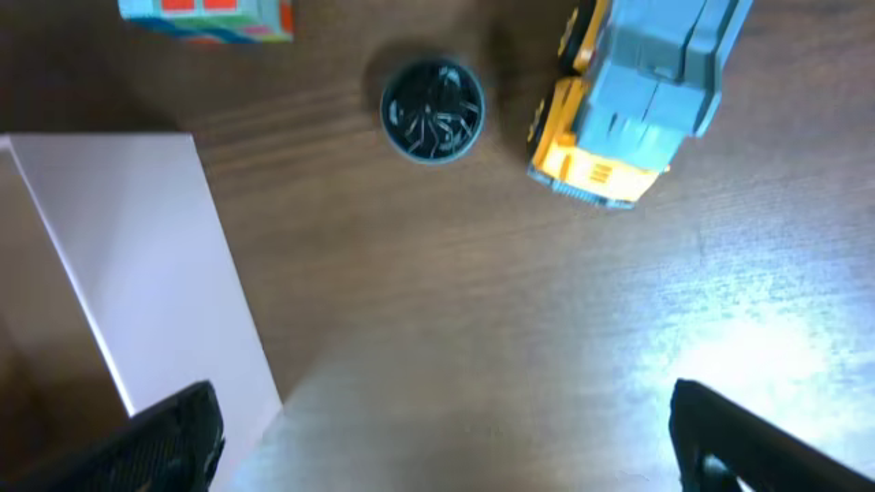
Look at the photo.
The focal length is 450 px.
1. how much further does the gripper need to advance to be level with the toy truck at pixel <645, 48>
108 millimetres
2. by how far is the multicoloured puzzle cube at pixel <201, 21> above or below the gripper axis in the wrist cam image
up 80 millimetres
3. Is the toy truck at pixel <645, 48> left or right of the gripper, and by how much?
right 78 millimetres
4. Do I correct left or right to get aligned with the multicoloured puzzle cube at pixel <201, 21>?
left
5. Is the multicoloured puzzle cube at pixel <201, 21> still farther away than 100 millimetres along the line the tool tip is pointing?
yes
